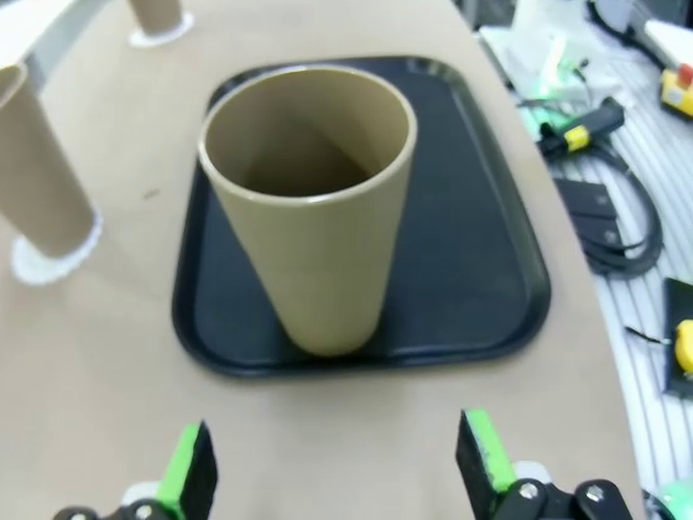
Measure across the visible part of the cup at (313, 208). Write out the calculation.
Actual size ≈ 7.5 cm
Edge pixels: (212, 190), (399, 224)
Apparent size = √((399 - 212)² + (224 - 190)²) = 190 px
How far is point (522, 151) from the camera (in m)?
0.36
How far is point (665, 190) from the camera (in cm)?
50.4
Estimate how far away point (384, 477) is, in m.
0.24
